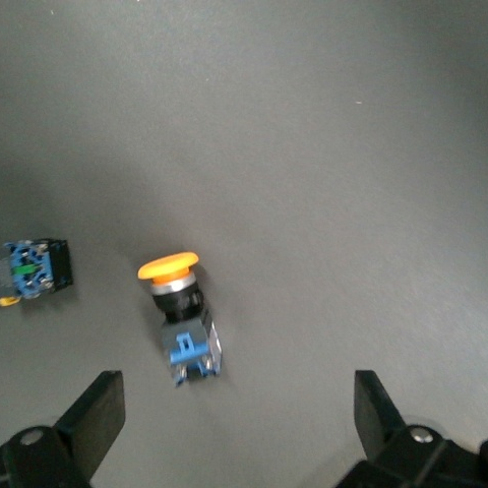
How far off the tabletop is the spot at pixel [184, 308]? It's 3.2 centimeters up.
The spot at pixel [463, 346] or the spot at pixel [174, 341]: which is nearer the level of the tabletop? It's the spot at pixel [463, 346].
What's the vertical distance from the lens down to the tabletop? The camera is at 27.9 centimeters.
